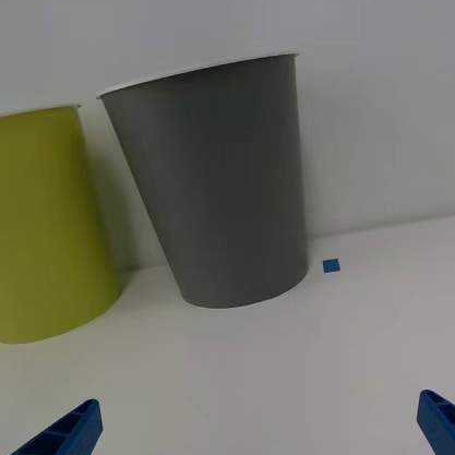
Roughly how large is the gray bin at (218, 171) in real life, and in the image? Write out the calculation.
True size: about 22.8 cm
Opposite edges: (196, 69), (242, 304)
Size in pixels = sqrt((242 - 196)^2 + (304 - 69)^2) = 239 px
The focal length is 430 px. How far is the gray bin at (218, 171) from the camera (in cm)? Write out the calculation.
Distance from the camera = focal length * true size / size in pixels = 430 * 22.8 / 239 = 41.0 cm
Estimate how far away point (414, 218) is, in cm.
59.7
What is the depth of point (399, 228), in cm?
58.2
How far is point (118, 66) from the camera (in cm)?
52.0
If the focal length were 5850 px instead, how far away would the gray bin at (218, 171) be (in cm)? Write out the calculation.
Distance from the camera = focal length * true size / size in pixels = 5850 * 22.8 / 239 = 558.1 cm
